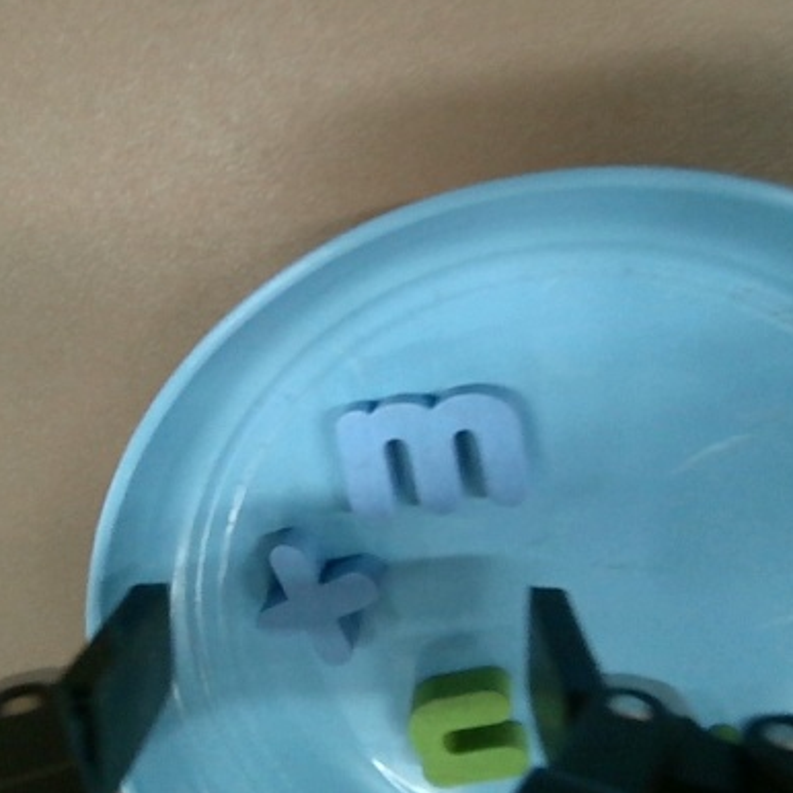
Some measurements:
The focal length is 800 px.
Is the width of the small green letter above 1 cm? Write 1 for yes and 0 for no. 1
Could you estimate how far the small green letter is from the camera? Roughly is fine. About 17 cm
